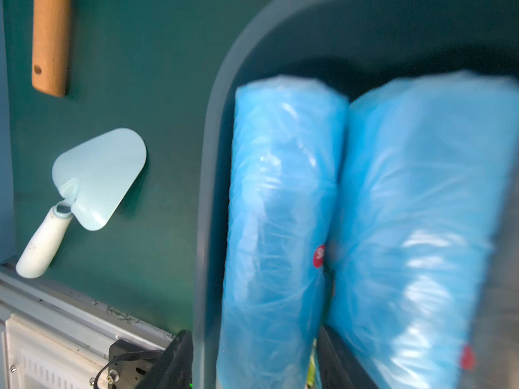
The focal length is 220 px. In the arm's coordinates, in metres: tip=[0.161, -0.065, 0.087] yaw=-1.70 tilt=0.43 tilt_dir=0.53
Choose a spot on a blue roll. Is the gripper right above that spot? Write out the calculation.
Blue roll: pixel (291, 114)
Spot straight below the gripper: (251, 331)
Offset right in the image ≈ 0.016 m
Offset up in the image ≈ 0.084 m
Image right, in the arm's axes = (cos(yaw), sin(yaw)) = (cos(-1.70), sin(-1.70)) = (-0.129, -0.992)
Image up, in the arm's axes = (-sin(yaw), cos(yaw)) = (0.992, -0.129)
Move = offset right × image right + offset up × image up = 0.016 × (-0.129, -0.992) + 0.084 × (0.992, -0.129) = (0.081, -0.027) m
New position = tip + move = (0.161, -0.065) + (0.081, -0.027) = (0.242, -0.092) m
Distance to move = √(0.081² + (-0.027)²) = 0.085 m
Lined up (within 0.02 m)? 0.085 ≥ 0.02, so no
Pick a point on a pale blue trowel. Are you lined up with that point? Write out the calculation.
Pale blue trowel: pixel (96, 170)
Spot straight below the gripper: (251, 331)
Offset right in the image ≈ -0.161 m
Offset up in the image ≈ 0.069 m
Image right, in the arm's axes = (cos(yaw), sin(yaw)) = (cos(-1.70), sin(-1.70)) = (-0.129, -0.992)
Image up, in the arm's axes = (-sin(yaw), cos(yaw)) = (0.992, -0.129)
Move = offset right × image right + offset up × image up = -0.161 × (-0.129, -0.992) + 0.069 × (0.992, -0.129) = (0.089, 0.151) m
New position = tip + move = (0.161, -0.065) + (0.089, 0.151) = (0.250, 0.086) m
Distance to move = √(0.089² + 0.151²) = 0.175 m
Lined up (within 0.02 m)? 0.175 ≥ 0.02, so no
